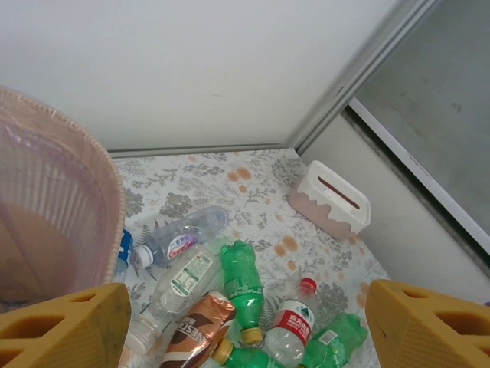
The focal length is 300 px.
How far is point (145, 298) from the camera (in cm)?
43.5
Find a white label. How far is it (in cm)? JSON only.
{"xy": [191, 276], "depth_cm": 43.3}
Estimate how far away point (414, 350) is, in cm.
6.9
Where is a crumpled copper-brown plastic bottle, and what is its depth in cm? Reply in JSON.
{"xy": [200, 326], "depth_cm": 39.6}
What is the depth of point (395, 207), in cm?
86.9
